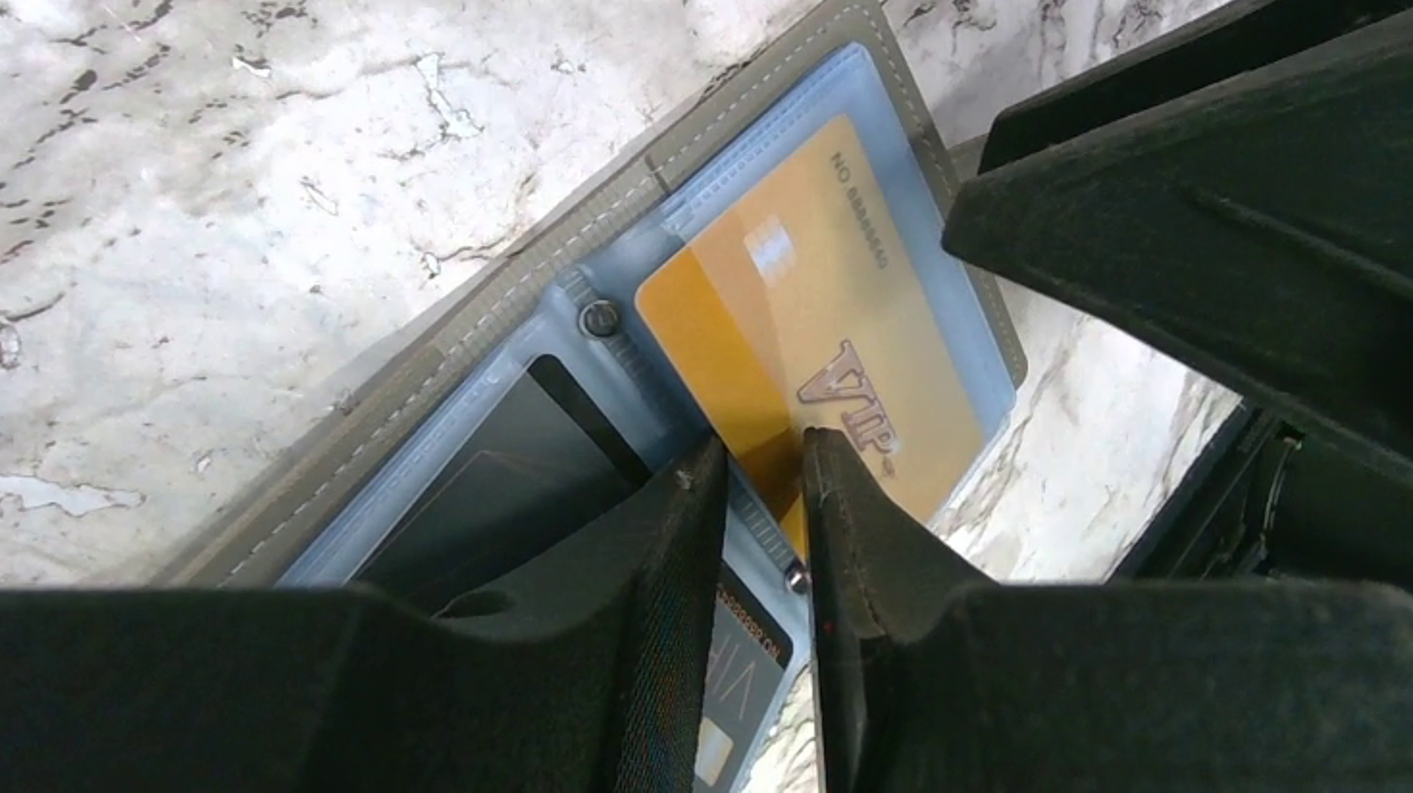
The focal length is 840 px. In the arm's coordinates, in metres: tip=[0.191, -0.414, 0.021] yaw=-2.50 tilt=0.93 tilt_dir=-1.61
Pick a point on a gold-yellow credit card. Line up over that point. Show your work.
Gold-yellow credit card: pixel (782, 310)
Where the gripper would land: (764, 445)
Gap right in the picture ≈ 0.005 m
Gap up in the picture ≈ 0.024 m
Picture right, in the arm's axes = (cos(yaw), sin(yaw)) = (cos(-2.50), sin(-2.50)) = (-0.801, -0.598)
Picture up, in the arm's axes = (-sin(yaw), cos(yaw)) = (0.598, -0.801)
Move = gap right × picture right + gap up × picture up = 0.005 × (-0.801, -0.598) + 0.024 × (0.598, -0.801) = (0.010, -0.022) m
Goal = tip + move = (0.191, -0.414) + (0.010, -0.022) = (0.201, -0.436) m
Length of the move = √(0.010² + (-0.022)²) = 0.024 m
Lined up before moving (within 0.02 m)? 0.024 ≥ 0.02, so no
